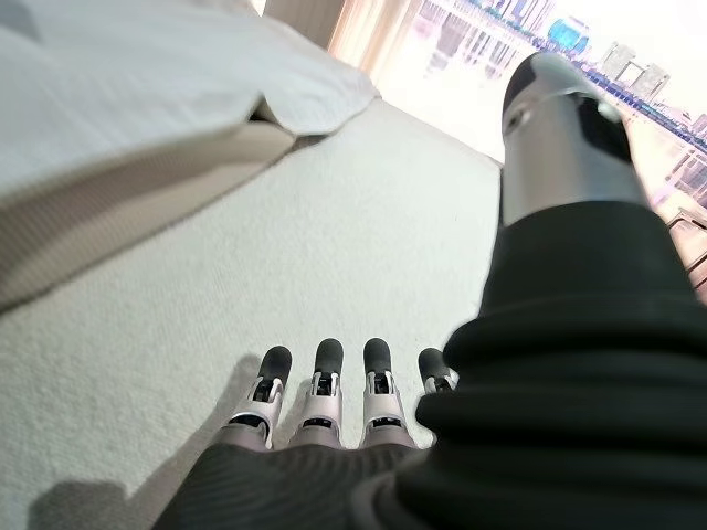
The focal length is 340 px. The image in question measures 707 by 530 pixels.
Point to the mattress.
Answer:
(331, 243)

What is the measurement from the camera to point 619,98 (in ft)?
3.660
